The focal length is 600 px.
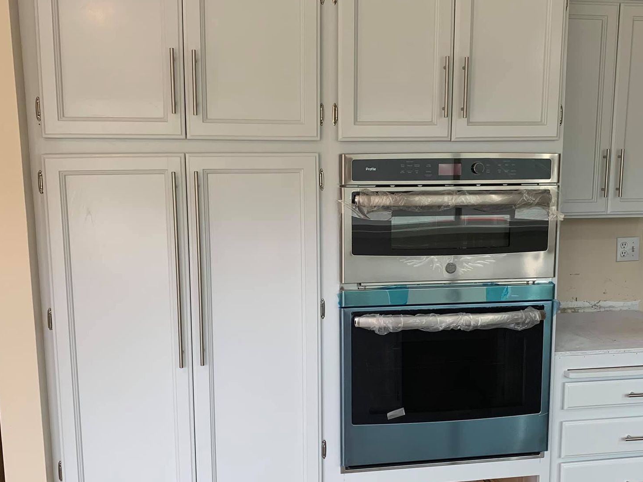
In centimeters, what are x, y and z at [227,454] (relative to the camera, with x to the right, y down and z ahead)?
(-32, 73, 206)

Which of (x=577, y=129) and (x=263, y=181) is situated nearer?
(x=263, y=181)

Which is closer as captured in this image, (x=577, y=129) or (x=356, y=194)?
(x=356, y=194)

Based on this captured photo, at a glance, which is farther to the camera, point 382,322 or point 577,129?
point 577,129

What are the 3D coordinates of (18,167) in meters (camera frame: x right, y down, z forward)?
(-0.92, -0.22, 1.89)

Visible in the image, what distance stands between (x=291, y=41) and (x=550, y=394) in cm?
155

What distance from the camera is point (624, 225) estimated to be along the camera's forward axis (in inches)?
112

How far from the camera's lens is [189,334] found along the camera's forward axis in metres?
2.00

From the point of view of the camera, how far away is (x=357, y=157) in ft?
6.60

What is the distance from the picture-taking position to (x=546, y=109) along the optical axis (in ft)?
6.88

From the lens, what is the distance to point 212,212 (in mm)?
1985

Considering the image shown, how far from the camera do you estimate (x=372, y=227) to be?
2.04 m

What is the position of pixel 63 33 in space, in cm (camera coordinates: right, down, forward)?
(-78, -63, 190)

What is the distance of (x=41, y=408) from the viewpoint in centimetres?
197

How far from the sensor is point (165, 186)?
195 cm

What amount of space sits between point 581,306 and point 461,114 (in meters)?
1.32

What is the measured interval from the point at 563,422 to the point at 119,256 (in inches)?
66.3

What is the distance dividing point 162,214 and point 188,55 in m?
0.50

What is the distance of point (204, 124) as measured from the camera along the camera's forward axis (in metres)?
1.96

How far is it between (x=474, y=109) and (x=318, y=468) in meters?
1.36

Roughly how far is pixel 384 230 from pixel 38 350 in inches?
46.6
